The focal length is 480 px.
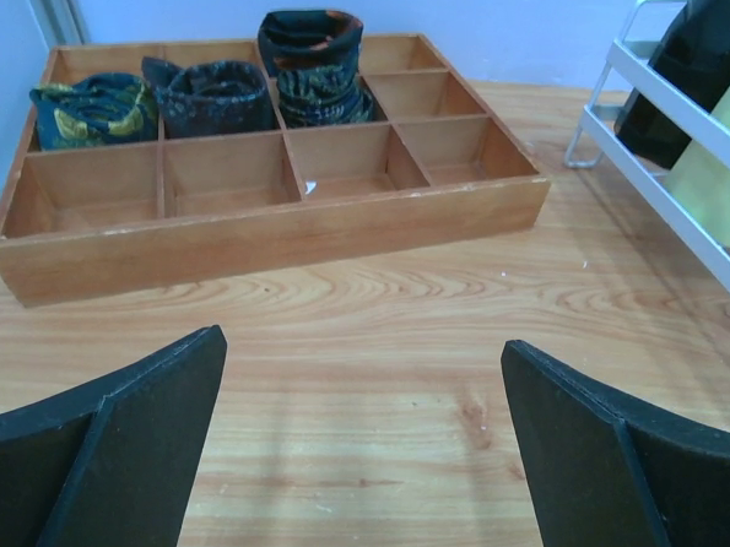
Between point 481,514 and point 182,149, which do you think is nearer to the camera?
point 481,514

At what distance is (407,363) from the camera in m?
0.27

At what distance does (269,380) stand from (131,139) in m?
0.19

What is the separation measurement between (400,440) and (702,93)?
0.30m

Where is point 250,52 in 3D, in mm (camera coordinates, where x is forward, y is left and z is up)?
(446, 106, 205)

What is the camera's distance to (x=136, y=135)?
324 mm

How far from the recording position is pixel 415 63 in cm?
49.2

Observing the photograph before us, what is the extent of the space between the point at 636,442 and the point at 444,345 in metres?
0.21

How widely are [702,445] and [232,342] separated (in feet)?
0.79

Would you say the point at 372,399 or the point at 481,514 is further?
the point at 372,399

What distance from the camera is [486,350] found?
0.28 meters

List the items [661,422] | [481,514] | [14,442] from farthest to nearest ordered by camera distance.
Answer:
1. [481,514]
2. [661,422]
3. [14,442]

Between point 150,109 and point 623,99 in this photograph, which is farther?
point 623,99

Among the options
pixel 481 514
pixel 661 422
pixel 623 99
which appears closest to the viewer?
pixel 661 422

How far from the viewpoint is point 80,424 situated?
0.07 m

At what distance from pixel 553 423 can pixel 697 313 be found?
0.903 ft

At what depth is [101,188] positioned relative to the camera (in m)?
0.33

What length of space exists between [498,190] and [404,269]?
8.3 centimetres

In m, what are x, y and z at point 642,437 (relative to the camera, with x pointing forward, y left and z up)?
(0.075, -0.044, -0.026)

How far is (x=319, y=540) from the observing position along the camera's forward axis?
0.21 m

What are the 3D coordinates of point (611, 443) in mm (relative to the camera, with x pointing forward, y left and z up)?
(83, -44, -30)

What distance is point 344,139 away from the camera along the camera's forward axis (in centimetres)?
36.1

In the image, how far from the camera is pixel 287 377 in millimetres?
262
